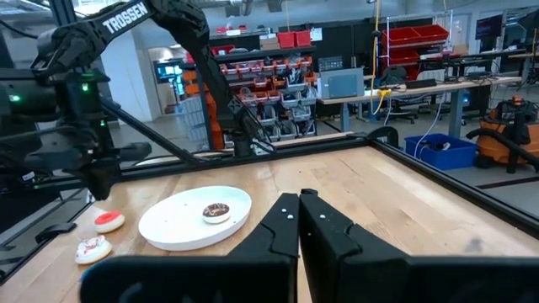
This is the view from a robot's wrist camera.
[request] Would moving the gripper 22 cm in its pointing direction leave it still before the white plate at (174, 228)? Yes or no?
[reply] Yes
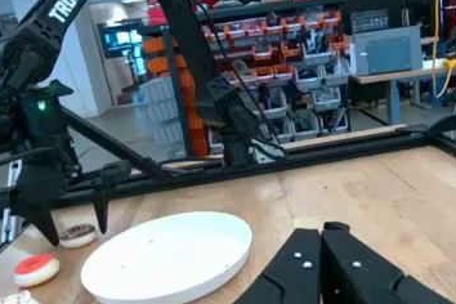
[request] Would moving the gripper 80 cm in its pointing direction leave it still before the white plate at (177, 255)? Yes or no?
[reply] No
